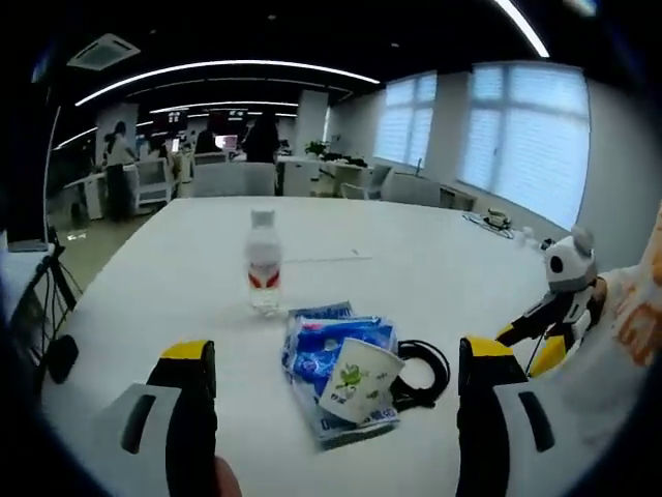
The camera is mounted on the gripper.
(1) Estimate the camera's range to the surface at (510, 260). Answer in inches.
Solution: Around 28.8 in.
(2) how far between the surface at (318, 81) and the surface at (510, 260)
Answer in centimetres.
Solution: Just about 559.4 cm.
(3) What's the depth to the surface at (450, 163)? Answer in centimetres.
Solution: The surface at (450, 163) sits about 257.6 cm away.
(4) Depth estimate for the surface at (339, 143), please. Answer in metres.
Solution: It's roughly 5.712 m from the lens.
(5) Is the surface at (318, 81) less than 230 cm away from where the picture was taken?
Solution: No.
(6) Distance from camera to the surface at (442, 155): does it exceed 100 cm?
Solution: Yes.
